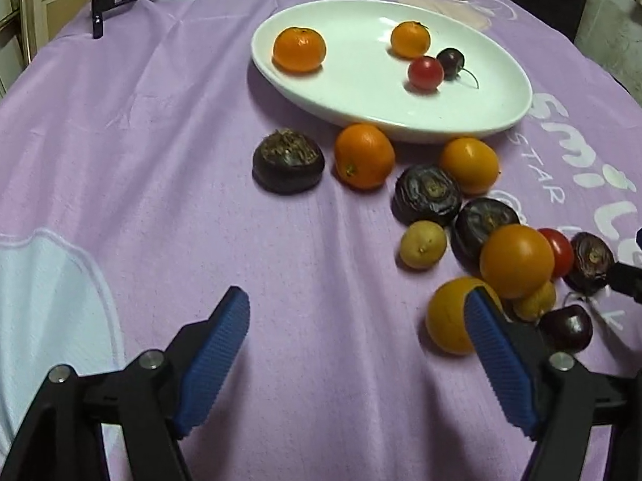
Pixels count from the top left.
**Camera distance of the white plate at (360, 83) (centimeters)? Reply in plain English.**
From where the picture was taken, the white plate at (360, 83) is about 28.9 centimetres away.

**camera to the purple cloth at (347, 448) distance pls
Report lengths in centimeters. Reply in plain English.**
Relative to the camera, the purple cloth at (347, 448) sits at a depth of 11.5 centimetres.

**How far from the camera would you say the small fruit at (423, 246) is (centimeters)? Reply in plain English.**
From the viewpoint of this photo, the small fruit at (423, 246) is 17.2 centimetres away.

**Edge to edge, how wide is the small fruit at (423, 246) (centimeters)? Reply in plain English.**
The width across the small fruit at (423, 246) works out to 2.5 centimetres.

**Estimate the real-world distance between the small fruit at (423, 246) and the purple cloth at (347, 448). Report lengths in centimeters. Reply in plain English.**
Measured in 3D, the distance from the small fruit at (423, 246) to the purple cloth at (347, 448) is 10.3 centimetres.

